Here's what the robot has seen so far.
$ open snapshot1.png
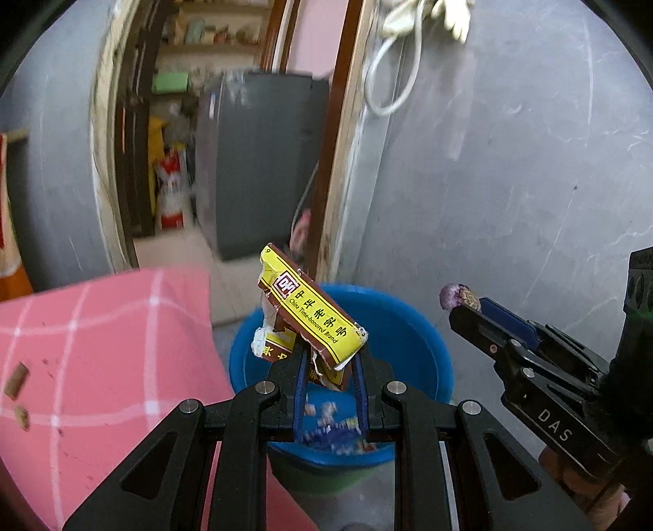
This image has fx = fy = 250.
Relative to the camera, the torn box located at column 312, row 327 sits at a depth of 100 mm.
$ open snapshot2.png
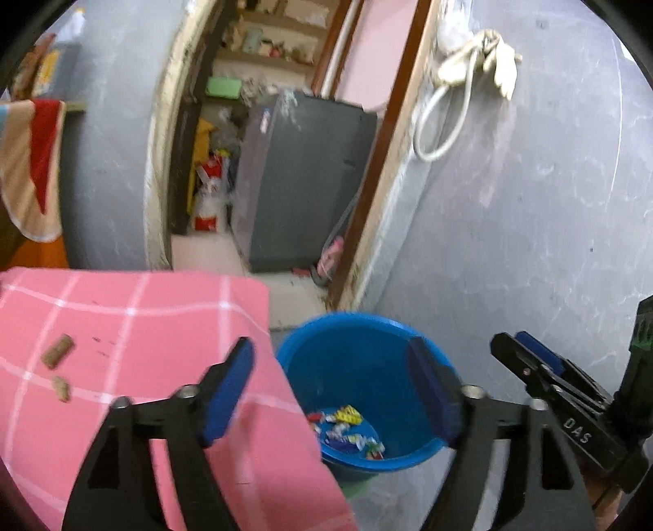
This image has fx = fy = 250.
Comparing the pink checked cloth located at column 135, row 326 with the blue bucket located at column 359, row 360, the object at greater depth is the blue bucket.
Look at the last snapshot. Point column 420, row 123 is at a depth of 545 mm.
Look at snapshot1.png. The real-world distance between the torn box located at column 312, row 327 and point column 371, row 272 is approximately 846 mm.
